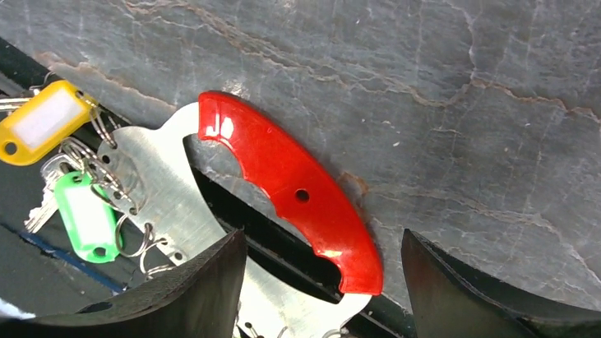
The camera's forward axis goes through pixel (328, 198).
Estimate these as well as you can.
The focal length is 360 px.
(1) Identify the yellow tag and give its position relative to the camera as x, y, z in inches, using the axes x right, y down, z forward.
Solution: (-5.0, -1.5, 6.3)
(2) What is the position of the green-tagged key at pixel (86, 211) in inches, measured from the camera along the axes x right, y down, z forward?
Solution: (-4.6, 0.3, 6.7)
